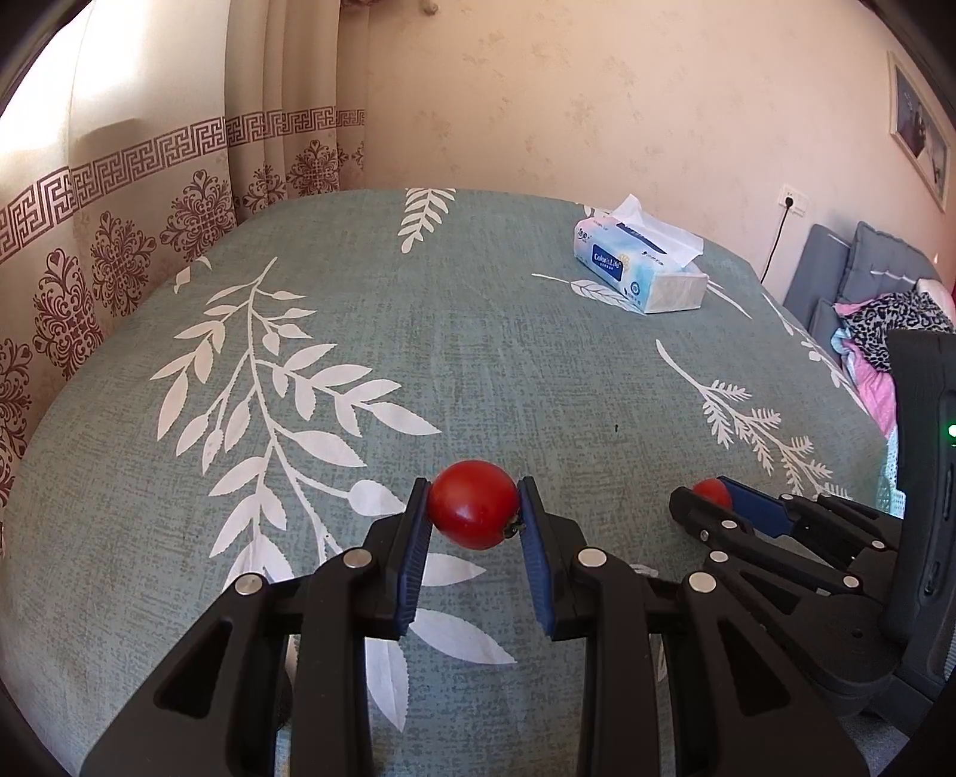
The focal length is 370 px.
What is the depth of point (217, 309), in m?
0.247
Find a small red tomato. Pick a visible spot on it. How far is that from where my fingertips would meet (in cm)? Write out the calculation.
Where the fingertips would meet: at (473, 490), depth ≈ 13.1 cm
Small red tomato: at (472, 500), depth ≈ 10.4 cm
Forward = object depth - fingertip depth = 10.4 - 13.1 = -2.7 cm
Right of the fingertips ≈ 0.0 cm
Down from the fingertips ≈ -0.4 cm
Distance = √(forward² + right² + down²) = √((-2.7)² + 0.0² + (-0.4)²) = 2.7 cm
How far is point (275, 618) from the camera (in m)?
0.062
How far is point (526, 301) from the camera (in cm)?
29.1
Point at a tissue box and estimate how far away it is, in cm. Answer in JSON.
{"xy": [612, 249], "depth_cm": 31.3}
